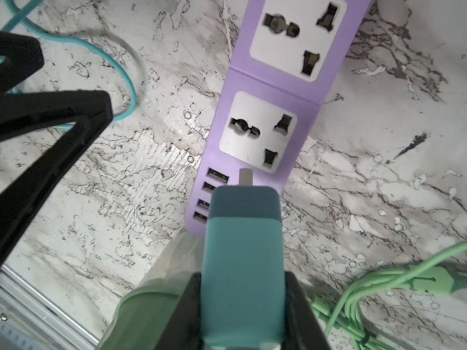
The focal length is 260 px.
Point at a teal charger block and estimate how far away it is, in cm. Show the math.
Position in the image: (241, 293)
Endpoints: (203, 268), (283, 268)
Size in pixels = 283 - 203 = 80 px
Real size ≈ 2.5 cm
Depth = focal length * real size / size in pixels = 260 * 2.5 / 80 = 8.1 cm
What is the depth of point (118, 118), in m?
0.19
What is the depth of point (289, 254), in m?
0.20
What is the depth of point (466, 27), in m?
0.13
